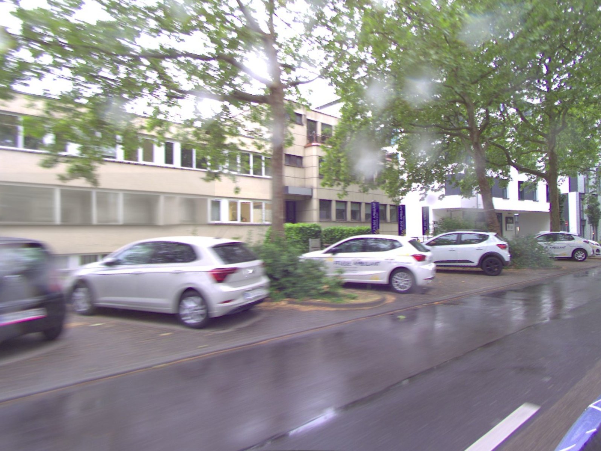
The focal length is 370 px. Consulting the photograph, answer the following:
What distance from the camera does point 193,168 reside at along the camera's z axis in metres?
20.0

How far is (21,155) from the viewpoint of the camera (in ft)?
49.6

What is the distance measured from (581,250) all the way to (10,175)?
26.1 meters

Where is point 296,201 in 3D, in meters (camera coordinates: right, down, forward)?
(-0.28, -1.60, 26.10)

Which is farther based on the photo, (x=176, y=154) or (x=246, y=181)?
(x=246, y=181)

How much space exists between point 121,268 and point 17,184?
11972 mm

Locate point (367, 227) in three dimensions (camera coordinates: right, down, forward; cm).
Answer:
(411, 13, 2268)

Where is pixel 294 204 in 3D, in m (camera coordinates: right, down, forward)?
(-0.42, -1.44, 26.06)

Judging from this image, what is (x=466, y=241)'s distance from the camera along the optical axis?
13556mm

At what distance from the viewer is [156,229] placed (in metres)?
18.6

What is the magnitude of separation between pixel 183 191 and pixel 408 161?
38.7 ft

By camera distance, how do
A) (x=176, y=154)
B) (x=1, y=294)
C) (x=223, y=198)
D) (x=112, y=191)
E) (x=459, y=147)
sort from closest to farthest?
(x=1, y=294)
(x=112, y=191)
(x=176, y=154)
(x=223, y=198)
(x=459, y=147)

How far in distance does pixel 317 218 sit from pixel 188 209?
8572 mm

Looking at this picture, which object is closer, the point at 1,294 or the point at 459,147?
the point at 1,294

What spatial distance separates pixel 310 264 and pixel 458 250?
749 cm

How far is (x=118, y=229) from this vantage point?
17493 millimetres

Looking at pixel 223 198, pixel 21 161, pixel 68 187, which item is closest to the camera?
pixel 21 161

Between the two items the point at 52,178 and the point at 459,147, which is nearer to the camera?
the point at 52,178

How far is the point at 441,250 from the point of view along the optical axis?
13.7 m

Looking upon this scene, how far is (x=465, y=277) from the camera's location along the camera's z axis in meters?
12.1

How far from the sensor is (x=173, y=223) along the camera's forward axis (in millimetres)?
19230

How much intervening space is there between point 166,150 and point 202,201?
4692 mm

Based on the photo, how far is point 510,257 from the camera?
15.5m
